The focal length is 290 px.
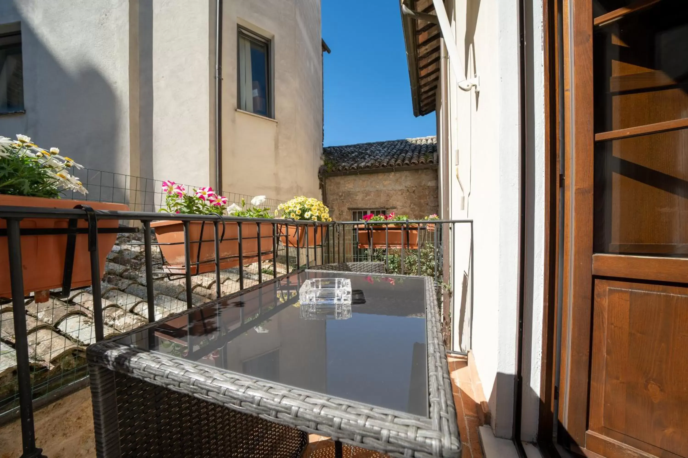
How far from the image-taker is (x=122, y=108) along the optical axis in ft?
15.5

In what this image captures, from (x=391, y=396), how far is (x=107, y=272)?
3505 mm

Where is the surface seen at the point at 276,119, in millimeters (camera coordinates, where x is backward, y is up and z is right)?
(-5586, 2119, -1302)

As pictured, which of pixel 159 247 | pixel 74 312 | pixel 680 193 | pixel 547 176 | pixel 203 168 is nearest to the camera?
pixel 680 193

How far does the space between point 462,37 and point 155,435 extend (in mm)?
3242

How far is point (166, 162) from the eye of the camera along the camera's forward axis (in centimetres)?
477

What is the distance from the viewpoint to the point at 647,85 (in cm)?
100

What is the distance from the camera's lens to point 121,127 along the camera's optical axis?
4750mm

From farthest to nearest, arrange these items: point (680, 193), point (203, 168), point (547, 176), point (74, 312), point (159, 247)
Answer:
point (203, 168), point (159, 247), point (74, 312), point (547, 176), point (680, 193)

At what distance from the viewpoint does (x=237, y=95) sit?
16.8 feet

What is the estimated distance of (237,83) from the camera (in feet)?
16.9

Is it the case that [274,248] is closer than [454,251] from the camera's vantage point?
Yes

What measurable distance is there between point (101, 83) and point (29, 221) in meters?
5.26

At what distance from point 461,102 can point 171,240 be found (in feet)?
9.02

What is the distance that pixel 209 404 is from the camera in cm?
92

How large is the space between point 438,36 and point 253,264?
159 inches

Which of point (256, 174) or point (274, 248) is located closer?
point (274, 248)

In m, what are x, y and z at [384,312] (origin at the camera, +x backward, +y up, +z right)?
(-1.01, -0.29, 0.14)

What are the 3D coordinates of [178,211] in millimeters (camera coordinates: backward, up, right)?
(-2297, 135, -1315)

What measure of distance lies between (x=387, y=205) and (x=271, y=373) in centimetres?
644

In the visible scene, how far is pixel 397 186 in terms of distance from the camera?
680 cm

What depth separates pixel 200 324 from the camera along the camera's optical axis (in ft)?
2.81

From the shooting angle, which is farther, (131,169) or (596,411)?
(131,169)
